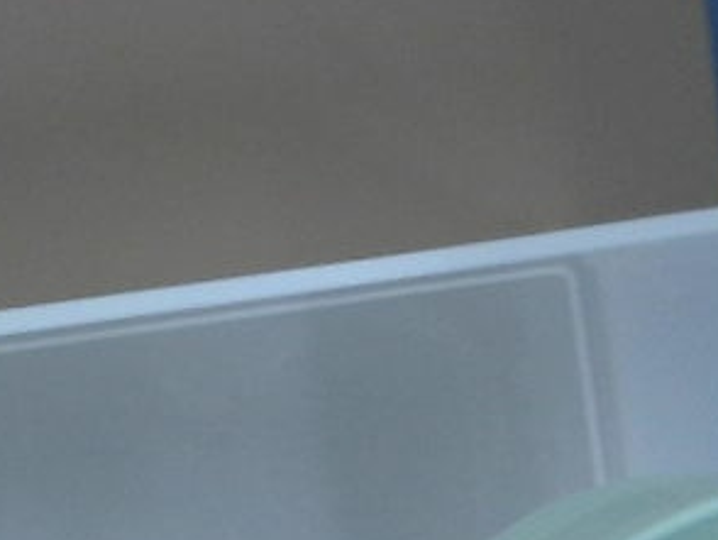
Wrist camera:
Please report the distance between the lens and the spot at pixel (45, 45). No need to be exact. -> The spot at pixel (45, 45) lies at roughly 30 centimetres from the camera.
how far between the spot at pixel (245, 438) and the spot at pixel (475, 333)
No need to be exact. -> Going straight from the spot at pixel (245, 438) to the spot at pixel (475, 333) covers 7 centimetres.
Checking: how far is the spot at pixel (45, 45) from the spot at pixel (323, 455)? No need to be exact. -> The straight-line distance between the spot at pixel (45, 45) and the spot at pixel (323, 455) is 13 centimetres.
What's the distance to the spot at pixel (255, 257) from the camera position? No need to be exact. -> In this image, the depth of the spot at pixel (255, 257) is roughly 31 centimetres.
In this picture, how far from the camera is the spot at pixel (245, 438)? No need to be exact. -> The estimated depth of the spot at pixel (245, 438) from the camera is 31 centimetres.
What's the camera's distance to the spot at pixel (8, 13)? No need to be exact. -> Relative to the camera, the spot at pixel (8, 13) sits at a depth of 30 centimetres.
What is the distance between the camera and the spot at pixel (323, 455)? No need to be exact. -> From the viewpoint of this photo, the spot at pixel (323, 455) is 31 centimetres away.
